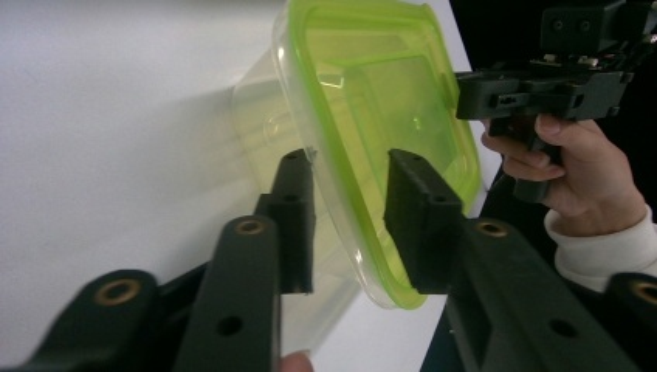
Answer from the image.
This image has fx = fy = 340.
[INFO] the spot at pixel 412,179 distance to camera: 0.088 metres.
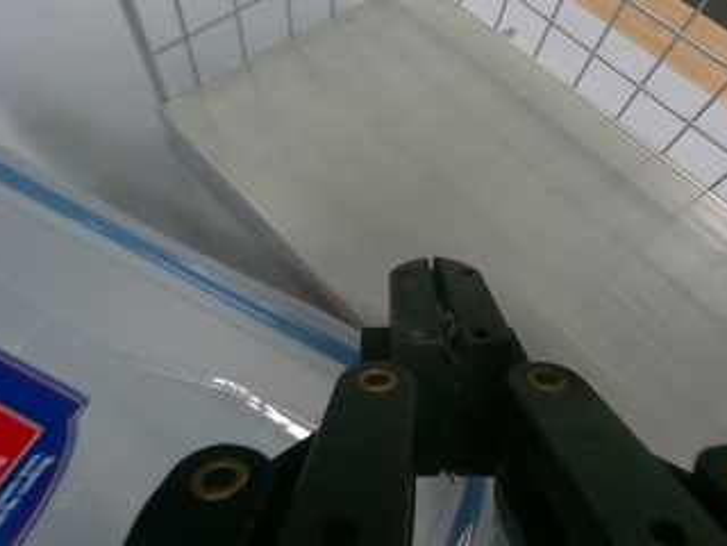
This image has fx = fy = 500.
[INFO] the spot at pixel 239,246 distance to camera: 0.193 metres.
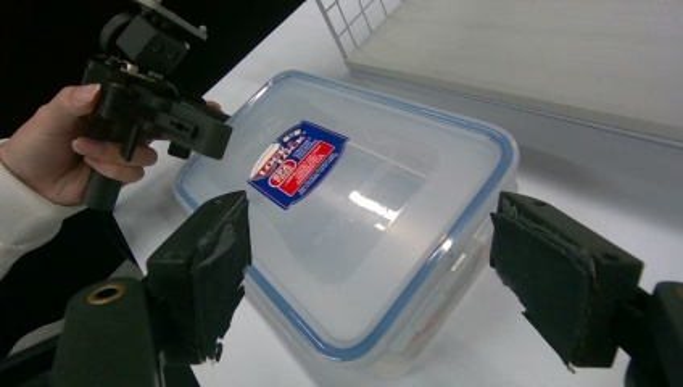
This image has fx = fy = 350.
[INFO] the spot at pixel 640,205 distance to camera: 0.176 metres.
